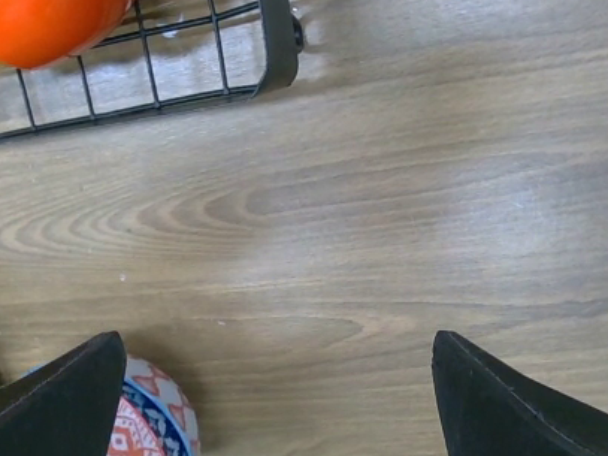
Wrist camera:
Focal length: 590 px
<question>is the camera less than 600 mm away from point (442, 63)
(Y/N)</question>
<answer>Y</answer>
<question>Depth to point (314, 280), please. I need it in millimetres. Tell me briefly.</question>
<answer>The range from the camera to point (314, 280) is 317 mm.</answer>
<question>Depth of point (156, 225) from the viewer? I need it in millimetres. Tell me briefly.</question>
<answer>Seen from the camera, point (156, 225) lies at a depth of 330 mm.</answer>
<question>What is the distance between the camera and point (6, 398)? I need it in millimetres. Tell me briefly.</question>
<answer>Measured from the camera, point (6, 398) is 99 mm away.</answer>
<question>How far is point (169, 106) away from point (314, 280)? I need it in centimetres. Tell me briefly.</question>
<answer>The straight-line distance between point (169, 106) and point (314, 280) is 11.8 cm.</answer>
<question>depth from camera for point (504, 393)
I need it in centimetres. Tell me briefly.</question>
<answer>Looking through the camera, point (504, 393) is about 9.8 cm away.</answer>
